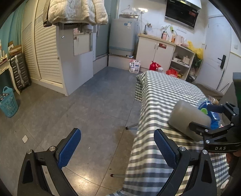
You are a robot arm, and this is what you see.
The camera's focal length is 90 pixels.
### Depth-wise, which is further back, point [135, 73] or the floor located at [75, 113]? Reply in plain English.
It would be point [135, 73].

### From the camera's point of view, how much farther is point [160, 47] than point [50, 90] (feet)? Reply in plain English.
Around 1.0 ft, I think.

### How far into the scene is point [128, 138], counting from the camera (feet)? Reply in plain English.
Approximately 2.4 ft.

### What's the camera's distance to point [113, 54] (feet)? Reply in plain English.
Roughly 5.7 ft from the viewpoint.

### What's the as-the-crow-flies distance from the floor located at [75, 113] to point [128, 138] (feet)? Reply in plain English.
Best guess: 1.8 ft.

